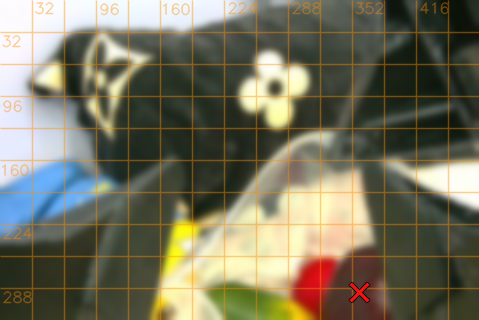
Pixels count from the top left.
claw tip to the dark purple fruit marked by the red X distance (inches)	6.2
